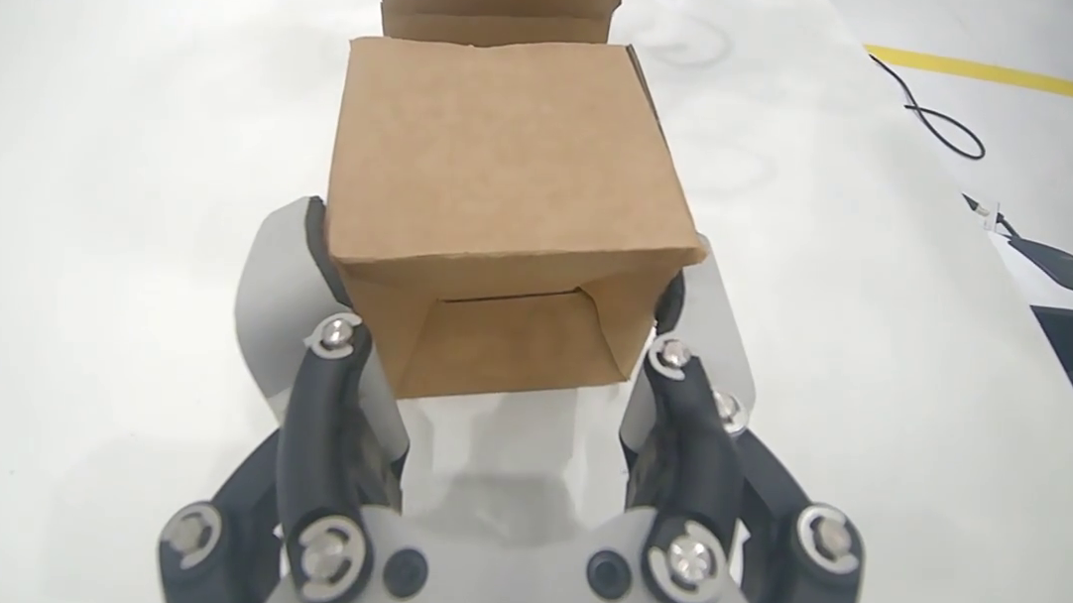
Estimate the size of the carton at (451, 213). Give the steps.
Physical size ≈ 7.7 cm
Endpoints: (324, 221), (686, 201)
Size in the image = √((686 - 324)² + (221 - 201)²) = 363 px
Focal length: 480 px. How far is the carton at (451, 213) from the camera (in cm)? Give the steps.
Depth = focal length · physical size / size in the image = 480 · 7.7 / 363 = 10.2 cm
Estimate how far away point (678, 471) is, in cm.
7.0
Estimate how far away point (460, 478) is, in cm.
14.1
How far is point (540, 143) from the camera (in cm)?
11.3
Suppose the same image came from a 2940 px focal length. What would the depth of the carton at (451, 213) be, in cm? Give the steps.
Depth = focal length · physical size / size in the image = 2940 · 7.7 / 363 = 62.4 cm
